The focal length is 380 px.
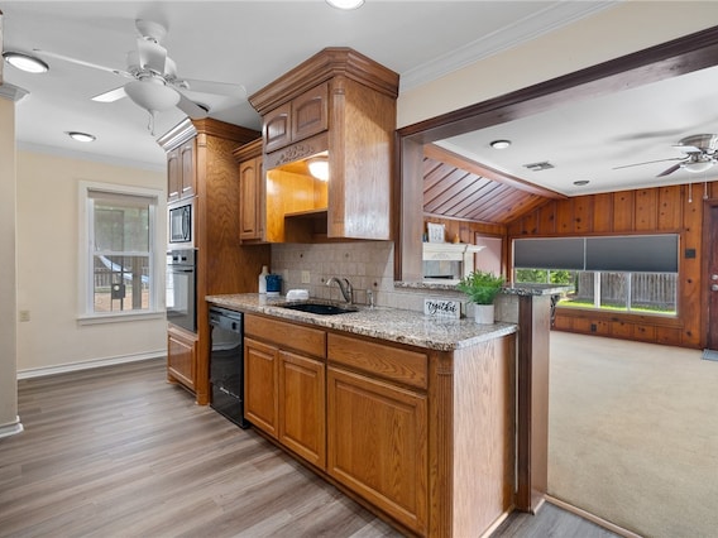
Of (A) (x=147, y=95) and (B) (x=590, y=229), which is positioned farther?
(B) (x=590, y=229)

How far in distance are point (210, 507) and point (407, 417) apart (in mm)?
1210

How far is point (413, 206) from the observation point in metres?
2.70

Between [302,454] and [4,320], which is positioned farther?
[4,320]

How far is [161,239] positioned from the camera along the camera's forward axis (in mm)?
5131

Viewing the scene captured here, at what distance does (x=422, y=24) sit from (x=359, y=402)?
6.59 feet

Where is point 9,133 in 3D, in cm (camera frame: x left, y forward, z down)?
(258, 297, -101)

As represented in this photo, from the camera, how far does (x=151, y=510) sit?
6.76 ft

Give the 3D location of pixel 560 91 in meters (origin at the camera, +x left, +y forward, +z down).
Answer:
(-1.01, 1.88, -0.89)

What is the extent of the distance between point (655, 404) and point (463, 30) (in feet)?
11.7

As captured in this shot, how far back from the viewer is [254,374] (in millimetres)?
2805

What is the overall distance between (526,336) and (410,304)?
0.82 metres

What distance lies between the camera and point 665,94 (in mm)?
2827

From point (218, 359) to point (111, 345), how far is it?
232cm

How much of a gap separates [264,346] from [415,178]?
157 cm

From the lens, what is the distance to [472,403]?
174 centimetres

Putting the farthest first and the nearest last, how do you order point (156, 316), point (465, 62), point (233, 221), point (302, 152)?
point (156, 316) → point (233, 221) → point (302, 152) → point (465, 62)

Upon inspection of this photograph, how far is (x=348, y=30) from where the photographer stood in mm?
2110

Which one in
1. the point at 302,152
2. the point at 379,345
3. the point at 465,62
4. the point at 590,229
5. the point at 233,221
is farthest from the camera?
the point at 590,229

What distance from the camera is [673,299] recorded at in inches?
231

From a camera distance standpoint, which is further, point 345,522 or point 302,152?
point 302,152

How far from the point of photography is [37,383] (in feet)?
13.4

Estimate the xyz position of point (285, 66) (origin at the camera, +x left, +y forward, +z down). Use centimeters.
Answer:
(47, 252, -131)
